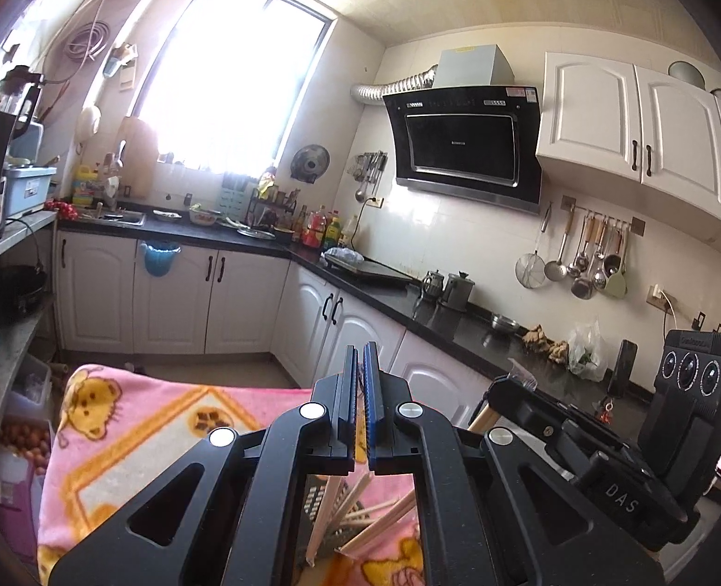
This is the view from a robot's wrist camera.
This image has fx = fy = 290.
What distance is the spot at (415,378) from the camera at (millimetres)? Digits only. 939
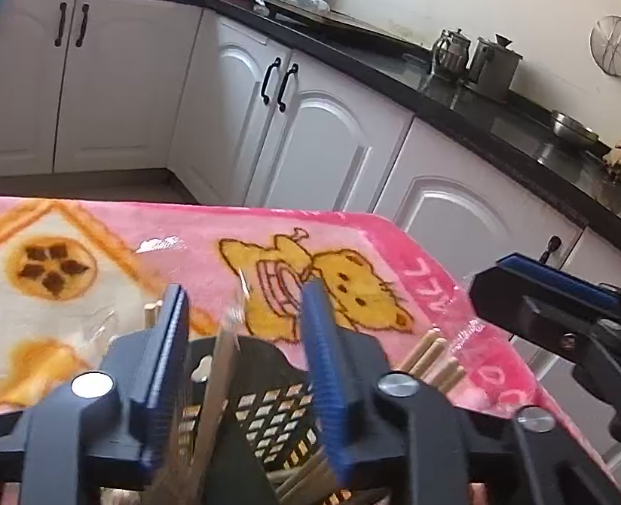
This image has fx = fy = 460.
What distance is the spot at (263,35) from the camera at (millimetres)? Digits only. 1120
